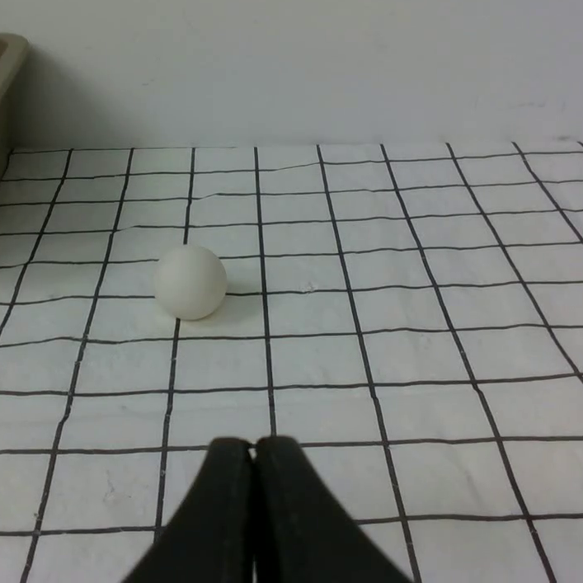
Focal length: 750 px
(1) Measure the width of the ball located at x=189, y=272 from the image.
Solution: 3.8 cm
